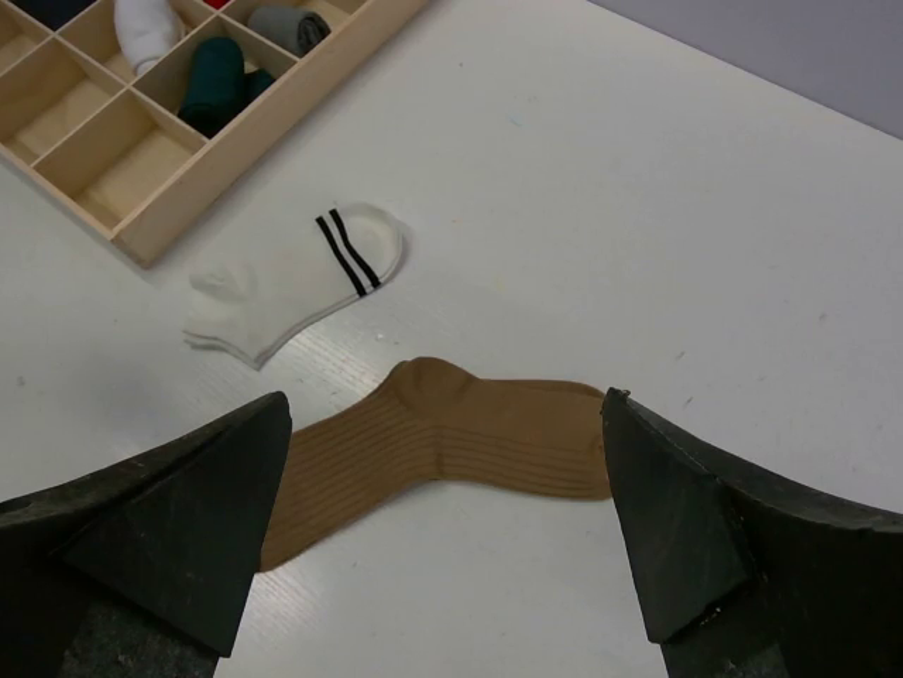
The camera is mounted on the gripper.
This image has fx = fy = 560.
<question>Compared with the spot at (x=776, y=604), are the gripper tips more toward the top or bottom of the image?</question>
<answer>top</answer>
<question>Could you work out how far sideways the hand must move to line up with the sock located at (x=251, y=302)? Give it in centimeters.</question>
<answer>16.9 left</answer>
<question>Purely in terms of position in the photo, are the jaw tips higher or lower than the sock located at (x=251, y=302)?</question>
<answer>lower</answer>
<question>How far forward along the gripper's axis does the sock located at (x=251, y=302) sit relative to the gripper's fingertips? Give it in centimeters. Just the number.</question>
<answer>22.7</answer>
